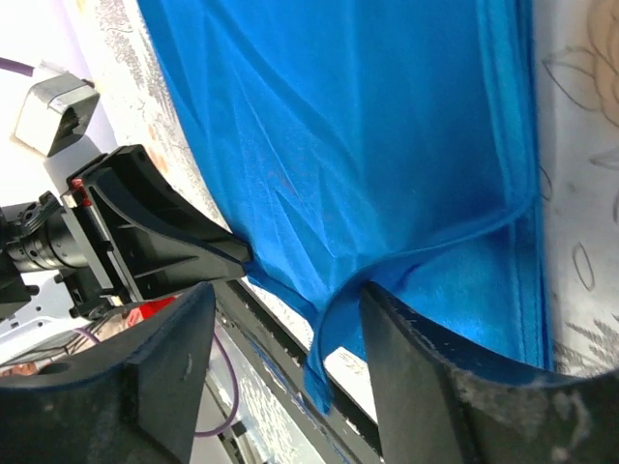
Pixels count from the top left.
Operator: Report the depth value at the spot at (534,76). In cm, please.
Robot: 10.0 cm or so.
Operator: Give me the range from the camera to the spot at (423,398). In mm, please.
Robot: I'd say 79 mm.
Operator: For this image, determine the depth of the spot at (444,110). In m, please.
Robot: I'd say 0.123 m.
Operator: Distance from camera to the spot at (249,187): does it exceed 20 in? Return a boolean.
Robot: False
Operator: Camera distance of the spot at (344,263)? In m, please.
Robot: Estimated at 0.205 m.
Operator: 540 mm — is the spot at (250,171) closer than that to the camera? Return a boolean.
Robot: True
